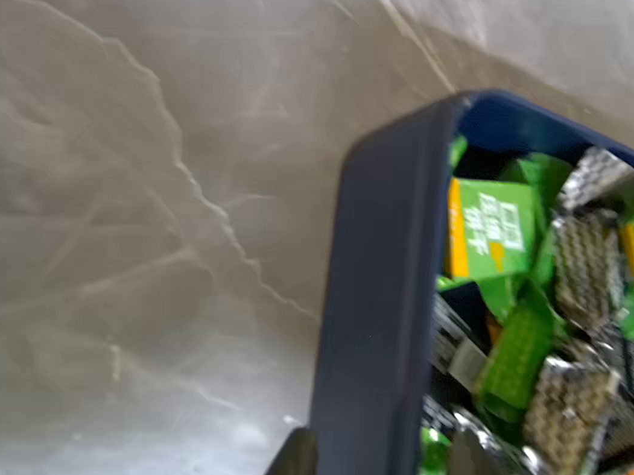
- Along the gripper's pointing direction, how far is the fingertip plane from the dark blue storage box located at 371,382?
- Around 0.8 in.
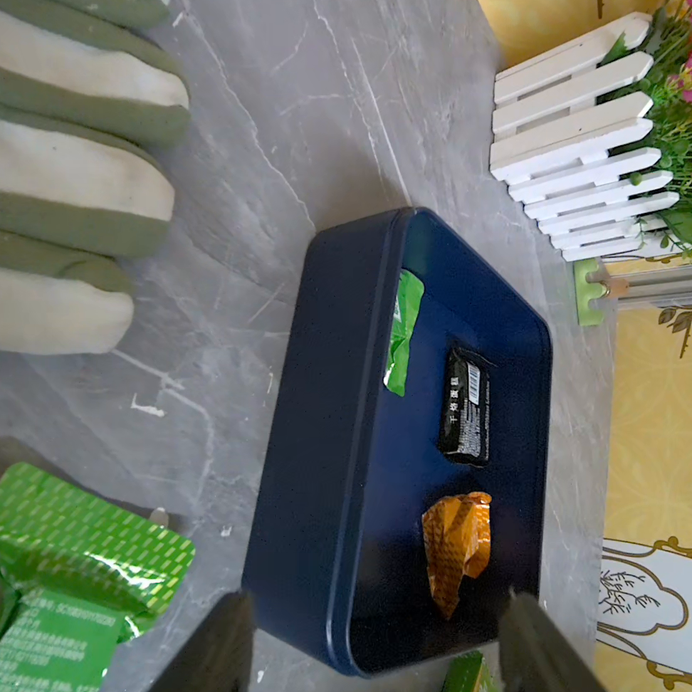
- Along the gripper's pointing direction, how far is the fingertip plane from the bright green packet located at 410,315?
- Around 8.2 in.
